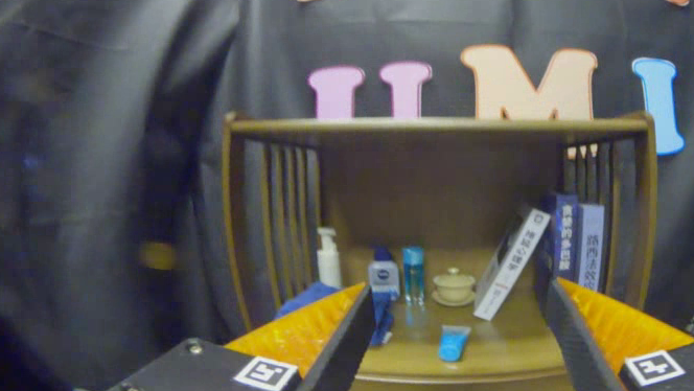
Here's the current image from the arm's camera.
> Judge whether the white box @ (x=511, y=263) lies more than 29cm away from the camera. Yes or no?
Yes.
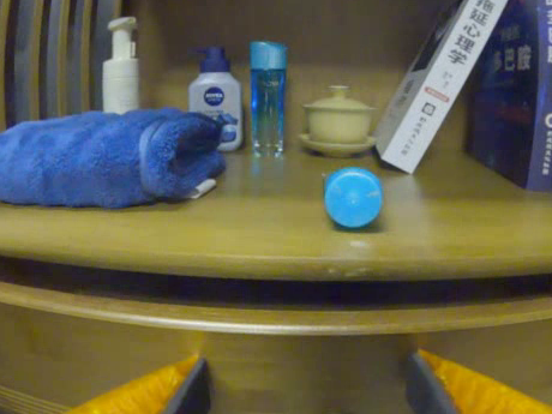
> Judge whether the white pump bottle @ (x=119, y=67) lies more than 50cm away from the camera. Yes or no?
No.
